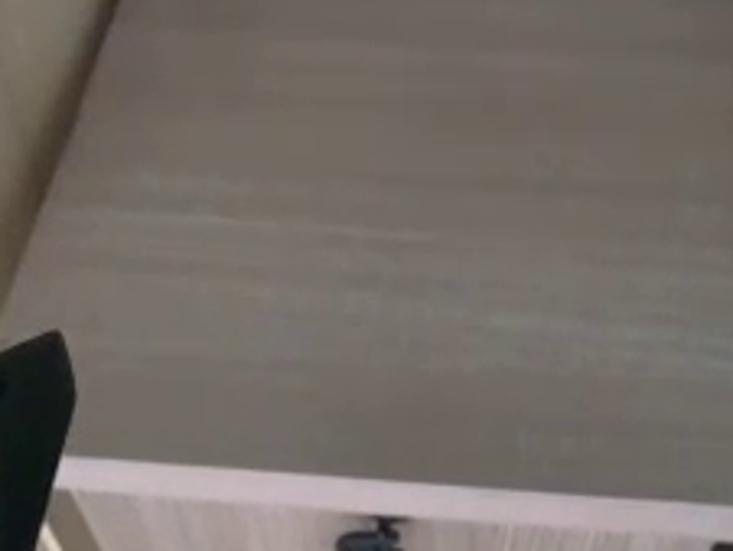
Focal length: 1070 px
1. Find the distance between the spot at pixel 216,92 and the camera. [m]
about 0.562 metres
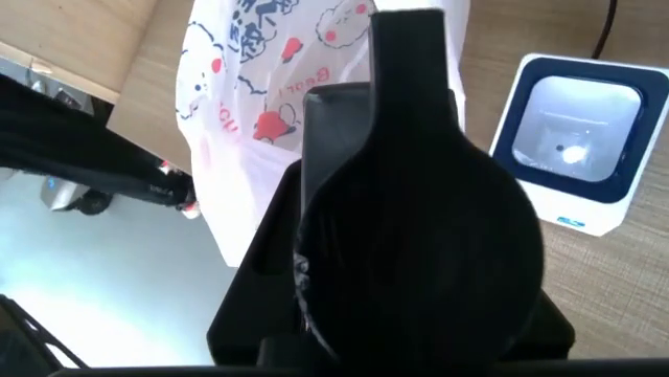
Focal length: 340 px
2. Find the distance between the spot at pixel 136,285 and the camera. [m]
about 1.371 metres
